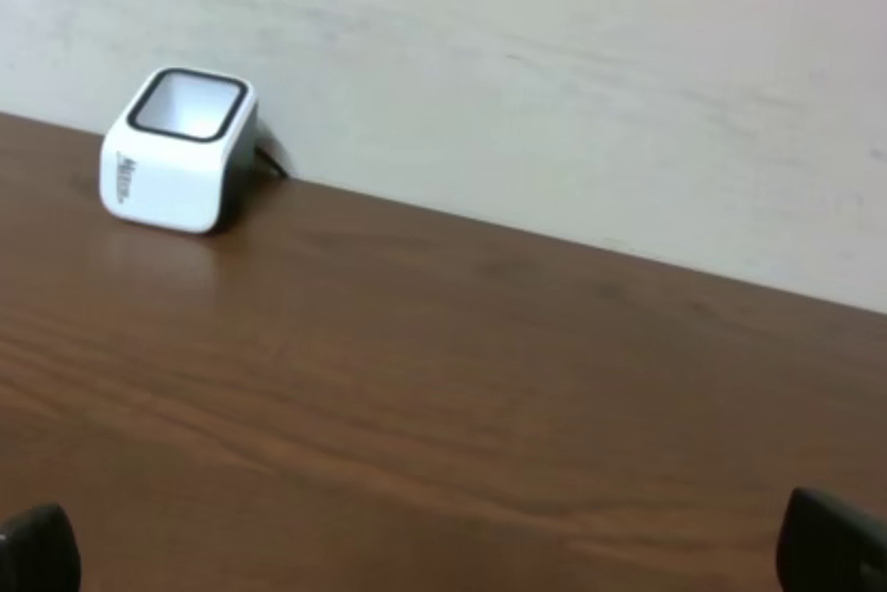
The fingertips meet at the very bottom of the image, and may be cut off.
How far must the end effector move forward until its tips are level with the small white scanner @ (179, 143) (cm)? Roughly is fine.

41

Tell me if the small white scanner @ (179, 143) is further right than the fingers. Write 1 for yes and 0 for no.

0

